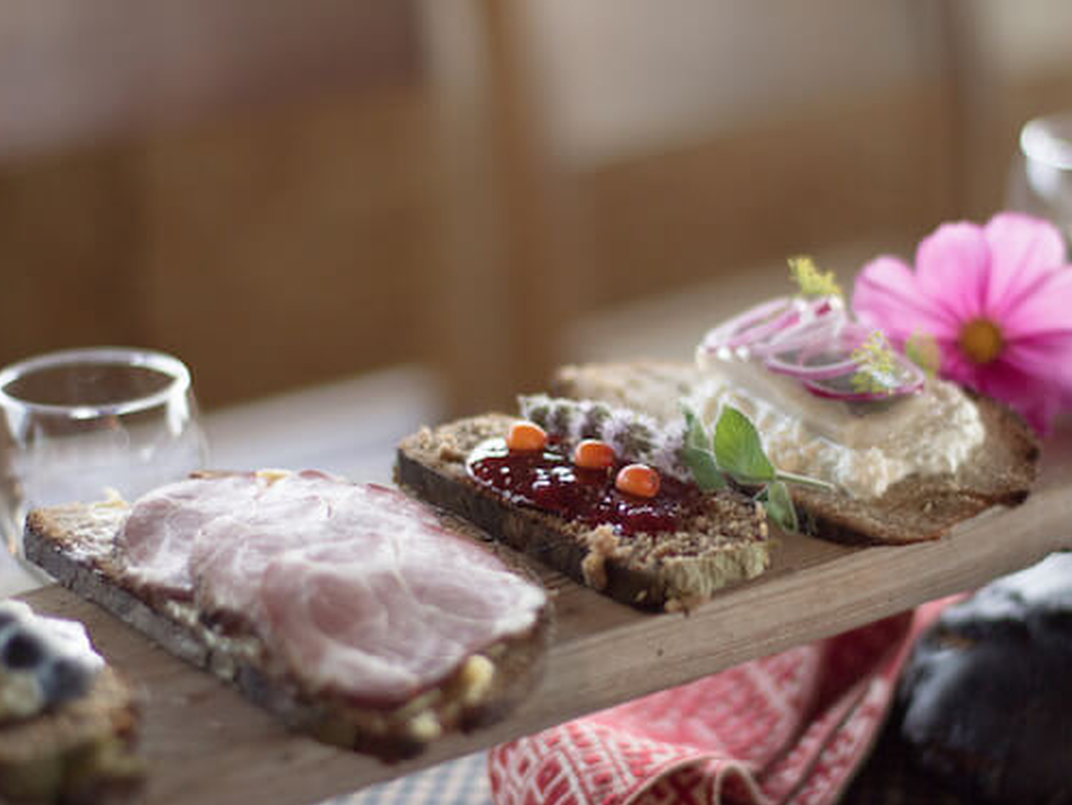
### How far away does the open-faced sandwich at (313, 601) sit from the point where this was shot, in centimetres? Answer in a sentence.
From the viewpoint of this photo, the open-faced sandwich at (313, 601) is 56.2 cm away.

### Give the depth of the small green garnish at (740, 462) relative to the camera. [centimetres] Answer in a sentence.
The range from the camera to the small green garnish at (740, 462) is 63.0 cm.

